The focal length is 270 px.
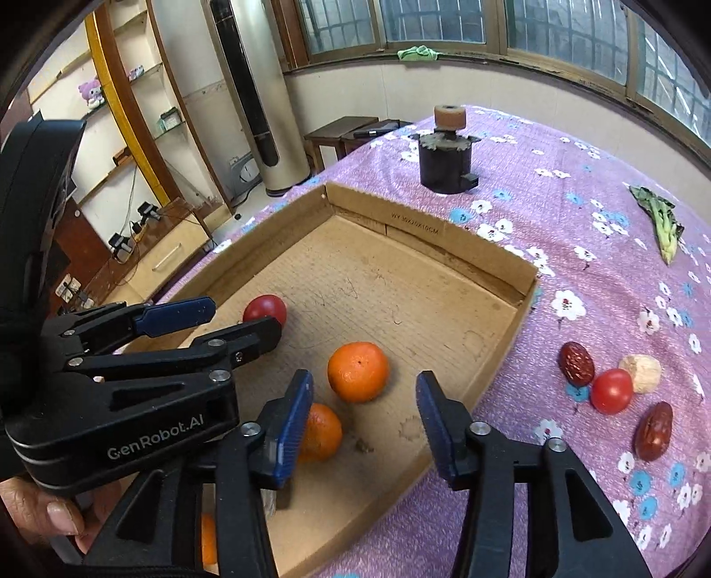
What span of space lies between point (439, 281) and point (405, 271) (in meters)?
0.027

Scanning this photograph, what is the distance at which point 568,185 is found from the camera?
25.7 centimetres

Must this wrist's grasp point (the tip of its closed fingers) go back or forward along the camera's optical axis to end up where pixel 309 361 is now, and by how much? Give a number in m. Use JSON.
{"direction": "forward", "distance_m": 0.043}

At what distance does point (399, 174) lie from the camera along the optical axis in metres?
0.294

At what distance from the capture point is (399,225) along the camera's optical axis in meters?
0.212

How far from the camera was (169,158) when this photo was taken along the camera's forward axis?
128.0cm

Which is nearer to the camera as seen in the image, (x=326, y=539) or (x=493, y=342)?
(x=326, y=539)

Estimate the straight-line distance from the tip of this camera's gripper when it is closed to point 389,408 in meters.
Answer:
0.032

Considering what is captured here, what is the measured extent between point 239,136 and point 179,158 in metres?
0.468

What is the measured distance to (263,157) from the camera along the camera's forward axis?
61.13 inches

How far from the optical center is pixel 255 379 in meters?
0.170

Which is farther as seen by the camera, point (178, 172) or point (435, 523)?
point (178, 172)

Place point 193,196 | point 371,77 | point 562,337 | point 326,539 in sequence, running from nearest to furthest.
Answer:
point 326,539 → point 562,337 → point 371,77 → point 193,196

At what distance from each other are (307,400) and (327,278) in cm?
12.4

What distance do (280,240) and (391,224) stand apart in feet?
0.331

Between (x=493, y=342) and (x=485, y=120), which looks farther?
(x=485, y=120)

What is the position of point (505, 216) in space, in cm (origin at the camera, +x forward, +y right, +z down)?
(22.4, 13.5, -8.5)

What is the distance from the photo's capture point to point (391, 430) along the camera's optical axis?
14.1 cm

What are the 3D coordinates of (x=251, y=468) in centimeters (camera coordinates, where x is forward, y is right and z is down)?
(6.2, -3.1, 4.5)

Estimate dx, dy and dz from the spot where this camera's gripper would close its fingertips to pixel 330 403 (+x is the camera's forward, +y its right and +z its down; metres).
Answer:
(0.025, -0.020, 0.021)

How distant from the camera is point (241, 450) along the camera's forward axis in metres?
0.066

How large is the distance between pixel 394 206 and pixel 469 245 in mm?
67

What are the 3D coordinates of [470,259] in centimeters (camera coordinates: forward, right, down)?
(17.9, 7.5, -3.2)

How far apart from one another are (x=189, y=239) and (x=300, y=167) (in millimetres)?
909

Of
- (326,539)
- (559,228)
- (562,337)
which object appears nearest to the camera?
(326,539)

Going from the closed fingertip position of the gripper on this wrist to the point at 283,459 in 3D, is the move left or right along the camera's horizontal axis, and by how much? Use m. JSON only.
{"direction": "left", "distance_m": 0.024}

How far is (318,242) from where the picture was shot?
0.796 ft
